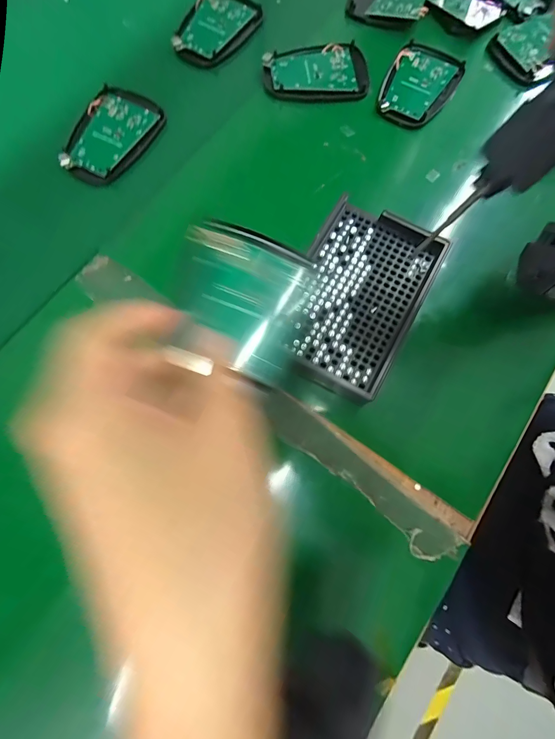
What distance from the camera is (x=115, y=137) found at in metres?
0.279

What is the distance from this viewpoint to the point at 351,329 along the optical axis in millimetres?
230

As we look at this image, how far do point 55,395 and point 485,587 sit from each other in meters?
0.379

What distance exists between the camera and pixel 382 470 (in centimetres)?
22.2

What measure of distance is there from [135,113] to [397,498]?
383mm

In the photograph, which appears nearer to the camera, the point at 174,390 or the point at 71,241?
the point at 174,390

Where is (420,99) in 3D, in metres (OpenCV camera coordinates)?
(0.132, -0.248, 0.293)

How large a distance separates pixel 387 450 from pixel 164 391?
1.196 feet

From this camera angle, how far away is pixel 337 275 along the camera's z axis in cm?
24.0

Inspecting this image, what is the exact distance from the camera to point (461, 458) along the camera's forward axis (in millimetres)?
382

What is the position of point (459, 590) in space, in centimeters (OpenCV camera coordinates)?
(17.3, 21.0, 30.6)

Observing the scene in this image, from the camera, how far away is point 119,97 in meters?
0.288

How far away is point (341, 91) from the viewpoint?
29.5cm

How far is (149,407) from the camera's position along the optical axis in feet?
0.323

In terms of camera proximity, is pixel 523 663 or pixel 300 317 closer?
pixel 300 317

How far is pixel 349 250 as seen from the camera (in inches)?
9.63

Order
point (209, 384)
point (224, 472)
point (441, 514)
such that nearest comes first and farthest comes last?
point (224, 472) < point (209, 384) < point (441, 514)

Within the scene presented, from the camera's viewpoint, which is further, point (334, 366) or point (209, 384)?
point (334, 366)

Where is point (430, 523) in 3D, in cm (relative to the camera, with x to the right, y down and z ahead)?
(10.1, 10.2, 21.2)

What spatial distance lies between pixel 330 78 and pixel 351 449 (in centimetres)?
33.7

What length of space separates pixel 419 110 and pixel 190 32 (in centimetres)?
23.3

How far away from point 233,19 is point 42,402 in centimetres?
42.3

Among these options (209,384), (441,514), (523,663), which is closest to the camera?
(209,384)
